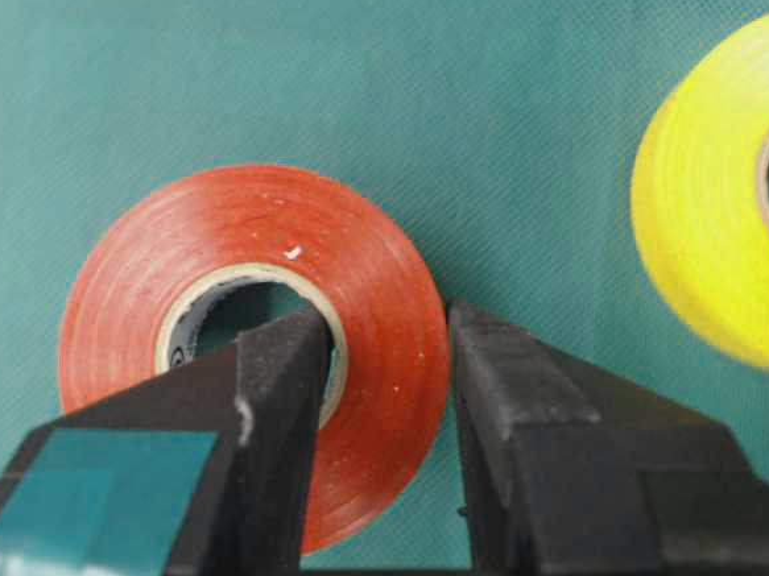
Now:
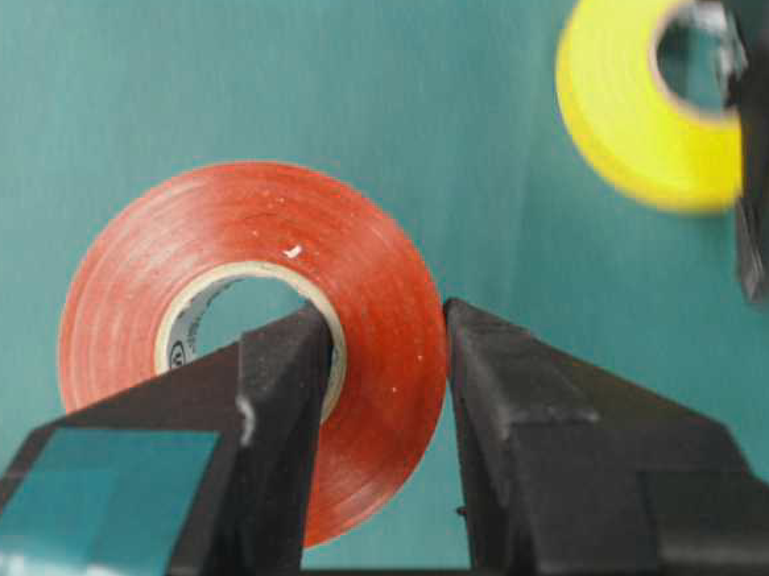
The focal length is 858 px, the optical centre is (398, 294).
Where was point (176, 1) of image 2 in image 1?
[154, 114]
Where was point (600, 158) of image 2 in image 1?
[693, 316]
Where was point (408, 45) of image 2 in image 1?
[444, 166]
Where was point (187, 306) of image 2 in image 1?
moved
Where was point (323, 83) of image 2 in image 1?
hidden
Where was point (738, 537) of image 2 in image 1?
on the gripper
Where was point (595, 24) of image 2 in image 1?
[688, 148]
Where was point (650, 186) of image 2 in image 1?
[761, 357]
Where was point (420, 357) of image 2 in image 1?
moved
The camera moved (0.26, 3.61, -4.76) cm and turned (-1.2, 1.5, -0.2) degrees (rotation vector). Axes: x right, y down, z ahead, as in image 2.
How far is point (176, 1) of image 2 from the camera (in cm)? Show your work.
In image 1: (154, 114)
Lens distortion: small
Corrected for the turn = (154, 114) rotated by (1.2, -1.5, 0.2) degrees = (129, 93)
Shift in y = 93 - 1 = 92 px
Pixels from centre = 93 - 294 = -201 px
Depth = (focal length × move down - pixels from centre × move ahead) / shift = (858 × 3.61 - (-201) × (-4.76)) / 92 = (3097.38 - 956.76) / 92 = 2140.62 / 92 = 23.3 cm
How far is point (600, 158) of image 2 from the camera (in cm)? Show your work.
In image 1: (693, 316)
Lens distortion: small
Corrected for the turn = (693, 316) rotated by (1.2, -1.5, 0.2) degrees = (668, 299)
Shift in y = 299 - 158 = 141 px
Pixels from centre = 299 - 294 = 5 px
Depth = (focal length × move down - pixels from centre × move ahead) / shift = (858 × 3.61 - 5 × (-4.76)) / 141 = (3097.38 - (-23.8)) / 141 = 3121.18 / 141 = 22.1 cm
